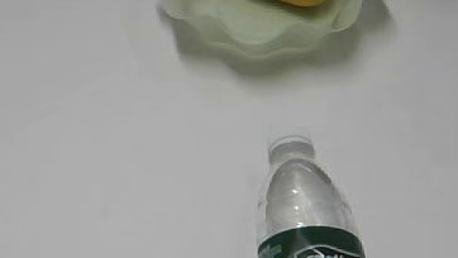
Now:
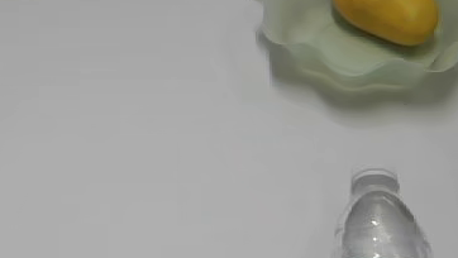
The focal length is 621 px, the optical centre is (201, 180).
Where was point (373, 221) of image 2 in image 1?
[294, 190]
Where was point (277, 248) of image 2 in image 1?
[203, 228]
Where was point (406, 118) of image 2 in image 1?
[315, 80]
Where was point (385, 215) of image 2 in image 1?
[304, 182]
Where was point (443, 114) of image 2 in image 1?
[349, 72]
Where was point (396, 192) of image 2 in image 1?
[312, 158]
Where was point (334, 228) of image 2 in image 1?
[257, 200]
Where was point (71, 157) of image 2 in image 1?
out of view
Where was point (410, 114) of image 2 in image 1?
[318, 75]
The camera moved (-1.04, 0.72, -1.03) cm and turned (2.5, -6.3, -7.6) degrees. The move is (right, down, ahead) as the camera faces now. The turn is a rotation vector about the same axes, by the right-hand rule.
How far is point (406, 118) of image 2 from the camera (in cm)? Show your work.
In image 1: (315, 80)
Lens distortion: small
Without the rotation = (315, 80) rotated by (-2.5, 6.3, 7.6) degrees = (397, 126)
Parallax in x = 397 - 406 = -9 px, too small to triangulate
Estimated depth ≈ 50.6 cm
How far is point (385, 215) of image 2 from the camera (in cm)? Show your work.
In image 1: (304, 182)
Lens distortion: small
Without the rotation = (304, 182) rotated by (-2.5, 6.3, 7.6) degrees = (373, 228)
Parallax in y = 228 - 215 = 13 px
Pixels from centre = 228 - 180 = 48 px
Depth = (focal length · move down - pixels from centre · move ahead) / parallax = (621 · 0.72 - 48 · (-1.03)) / 13 = (447.12 - (-49.44)) / 13 = 496.56 / 13 = 38.2 cm
